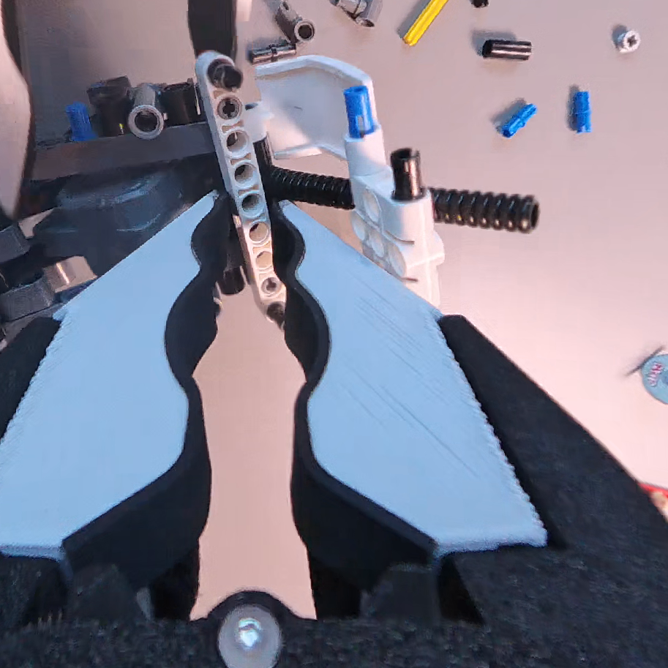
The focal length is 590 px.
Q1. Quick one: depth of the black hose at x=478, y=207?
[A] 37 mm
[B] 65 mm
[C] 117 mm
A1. [C]

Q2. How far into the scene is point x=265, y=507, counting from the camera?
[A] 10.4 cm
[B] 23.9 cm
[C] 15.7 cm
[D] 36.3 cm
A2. [B]

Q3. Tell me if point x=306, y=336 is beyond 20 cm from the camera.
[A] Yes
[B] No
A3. [B]

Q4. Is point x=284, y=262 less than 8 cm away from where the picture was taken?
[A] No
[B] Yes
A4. [A]

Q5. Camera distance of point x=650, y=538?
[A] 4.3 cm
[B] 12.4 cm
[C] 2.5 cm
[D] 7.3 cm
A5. [D]

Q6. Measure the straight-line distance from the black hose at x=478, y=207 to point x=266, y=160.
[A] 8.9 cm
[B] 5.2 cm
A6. [B]

